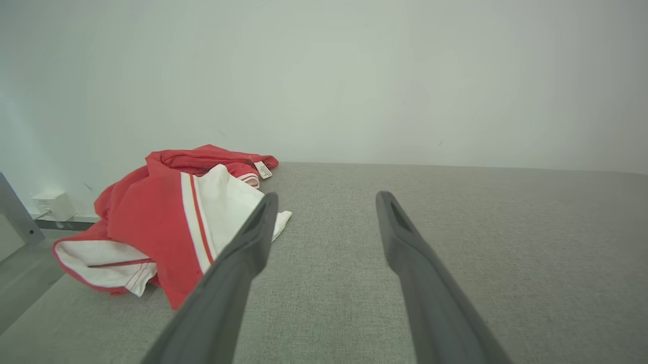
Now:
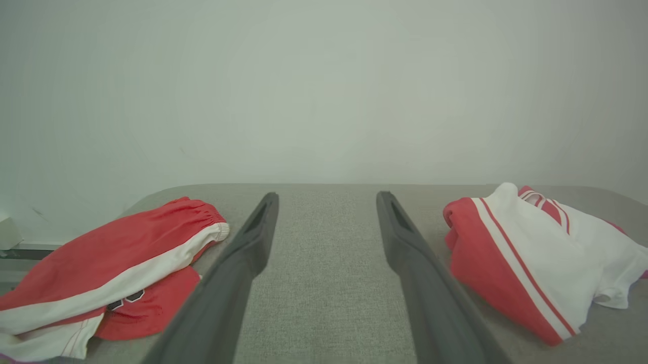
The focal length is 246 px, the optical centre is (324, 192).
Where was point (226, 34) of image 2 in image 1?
[260, 16]
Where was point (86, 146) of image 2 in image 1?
[132, 127]
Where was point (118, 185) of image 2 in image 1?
hidden
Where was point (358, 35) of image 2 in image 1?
[390, 12]
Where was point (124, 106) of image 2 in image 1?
[165, 89]
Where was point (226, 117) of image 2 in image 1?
[259, 98]
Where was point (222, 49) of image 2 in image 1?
[256, 31]
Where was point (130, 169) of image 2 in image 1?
[171, 148]
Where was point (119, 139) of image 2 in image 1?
[161, 120]
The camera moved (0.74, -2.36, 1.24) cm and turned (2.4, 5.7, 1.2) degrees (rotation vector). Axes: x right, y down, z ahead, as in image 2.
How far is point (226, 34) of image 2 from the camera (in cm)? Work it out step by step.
Match in image 1: (260, 16)
Lens distortion: small
Corrected for the turn = (260, 16) rotated by (-2.4, -5.7, -1.2) degrees = (232, 28)
Disparity in x = 232 - 226 = 6 px, too small to triangulate
Estimated depth ~ 50.2 cm
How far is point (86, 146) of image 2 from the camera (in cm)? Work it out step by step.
Match in image 1: (132, 127)
Lens distortion: too large to triangulate
Estimated depth ~ 57.5 cm
